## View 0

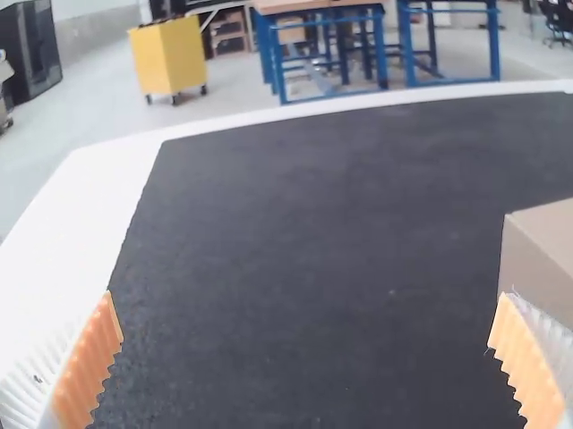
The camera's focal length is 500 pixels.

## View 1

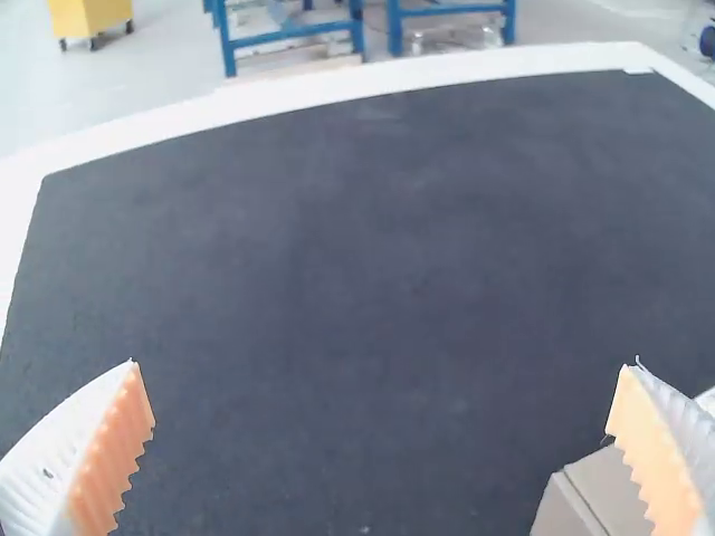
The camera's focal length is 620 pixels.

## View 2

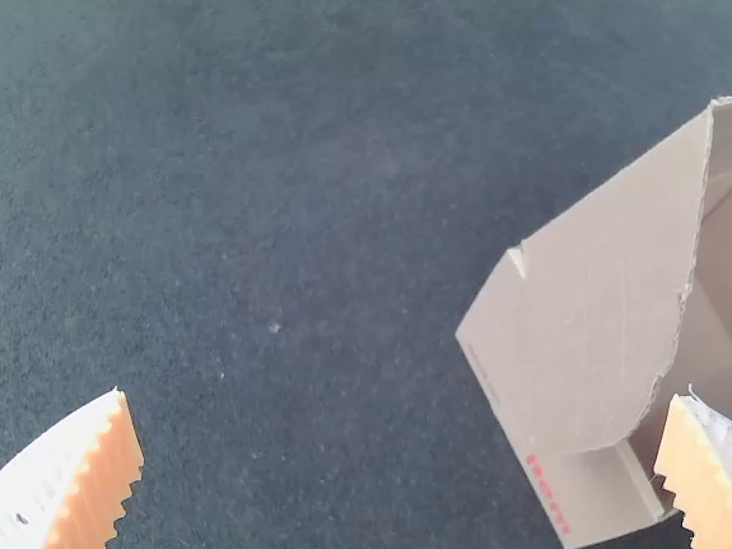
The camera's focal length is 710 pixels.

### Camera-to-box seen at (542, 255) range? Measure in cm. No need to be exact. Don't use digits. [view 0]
Thirty-two centimetres.

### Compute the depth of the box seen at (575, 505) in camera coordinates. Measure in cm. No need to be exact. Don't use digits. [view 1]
Twenty-six centimetres.

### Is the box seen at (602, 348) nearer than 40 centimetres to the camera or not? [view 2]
Yes.

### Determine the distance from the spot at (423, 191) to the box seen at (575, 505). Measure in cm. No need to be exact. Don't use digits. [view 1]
Forty-six centimetres.

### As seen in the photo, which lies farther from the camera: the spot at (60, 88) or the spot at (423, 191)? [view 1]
The spot at (60, 88).

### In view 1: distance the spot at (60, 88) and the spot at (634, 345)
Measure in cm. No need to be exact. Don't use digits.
Four hundred nine centimetres.

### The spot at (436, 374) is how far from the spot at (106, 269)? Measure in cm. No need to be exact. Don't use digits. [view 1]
Thirty-six centimetres.

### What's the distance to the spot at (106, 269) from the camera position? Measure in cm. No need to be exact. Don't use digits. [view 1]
Fifty-eight centimetres.

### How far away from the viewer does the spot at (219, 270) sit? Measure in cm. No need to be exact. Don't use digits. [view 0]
Fifty-one centimetres.

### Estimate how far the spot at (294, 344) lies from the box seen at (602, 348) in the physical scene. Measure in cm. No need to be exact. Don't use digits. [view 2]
Seventeen centimetres.

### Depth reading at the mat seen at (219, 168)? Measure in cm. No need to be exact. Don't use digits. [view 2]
Thirty-nine centimetres.

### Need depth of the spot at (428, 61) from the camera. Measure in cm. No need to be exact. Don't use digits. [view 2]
Forty-six centimetres.

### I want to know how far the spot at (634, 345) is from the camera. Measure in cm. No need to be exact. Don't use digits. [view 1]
Forty-seven centimetres.

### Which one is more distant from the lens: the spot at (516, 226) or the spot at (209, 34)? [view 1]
The spot at (209, 34).

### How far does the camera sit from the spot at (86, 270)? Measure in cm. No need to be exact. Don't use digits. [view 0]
Fifty-five centimetres.

